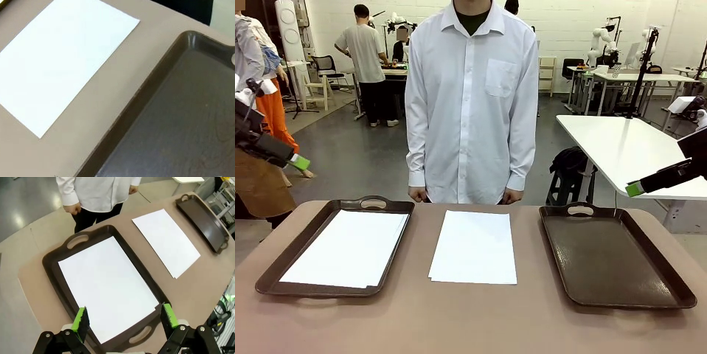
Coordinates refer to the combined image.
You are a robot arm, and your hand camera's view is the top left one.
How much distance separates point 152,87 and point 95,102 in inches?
4.10

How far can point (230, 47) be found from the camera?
0.451 m

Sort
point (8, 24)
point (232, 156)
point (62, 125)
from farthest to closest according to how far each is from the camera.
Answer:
point (8, 24) → point (62, 125) → point (232, 156)

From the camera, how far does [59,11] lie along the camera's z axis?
2.041ft

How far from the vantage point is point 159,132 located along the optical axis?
43.3 cm

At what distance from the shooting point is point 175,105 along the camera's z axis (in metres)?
0.446

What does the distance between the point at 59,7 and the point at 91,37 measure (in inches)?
5.54

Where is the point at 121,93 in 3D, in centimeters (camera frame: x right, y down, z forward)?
(0.7, 0.8, 48.3)

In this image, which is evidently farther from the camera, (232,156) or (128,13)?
(128,13)

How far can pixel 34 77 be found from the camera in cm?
55.5

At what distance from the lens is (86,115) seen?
48.4cm

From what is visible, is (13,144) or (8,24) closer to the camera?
(13,144)

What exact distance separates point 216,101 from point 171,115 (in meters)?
0.077

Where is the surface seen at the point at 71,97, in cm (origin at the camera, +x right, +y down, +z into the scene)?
(-8.5, 1.6, 50.9)

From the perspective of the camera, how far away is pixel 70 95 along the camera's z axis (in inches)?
20.14

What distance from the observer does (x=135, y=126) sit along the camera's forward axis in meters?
0.450

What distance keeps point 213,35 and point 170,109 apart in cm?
16.7
